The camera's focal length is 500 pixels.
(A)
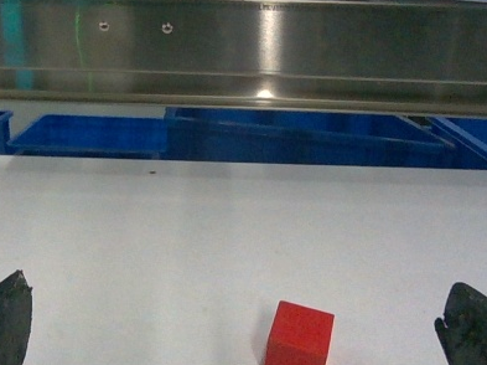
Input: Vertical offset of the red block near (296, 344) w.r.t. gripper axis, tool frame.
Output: 15.8 cm down
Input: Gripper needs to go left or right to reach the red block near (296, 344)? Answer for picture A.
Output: right
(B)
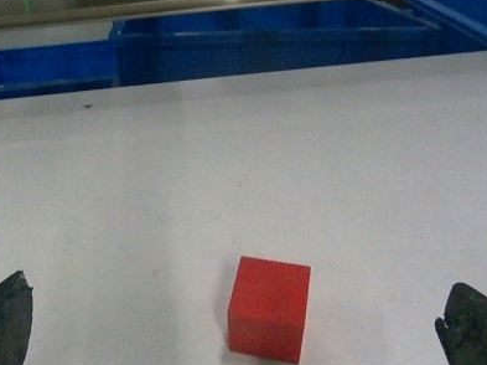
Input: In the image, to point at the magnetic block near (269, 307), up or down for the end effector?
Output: down
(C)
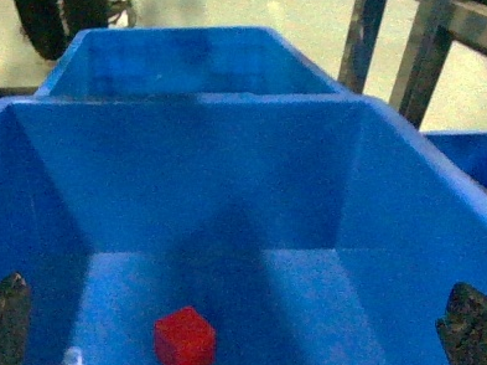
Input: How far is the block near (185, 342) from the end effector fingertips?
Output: 29.4 cm
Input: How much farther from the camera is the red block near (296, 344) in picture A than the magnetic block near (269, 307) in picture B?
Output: 6.2 cm
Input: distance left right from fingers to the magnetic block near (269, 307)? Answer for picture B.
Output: 2.6 cm to the right
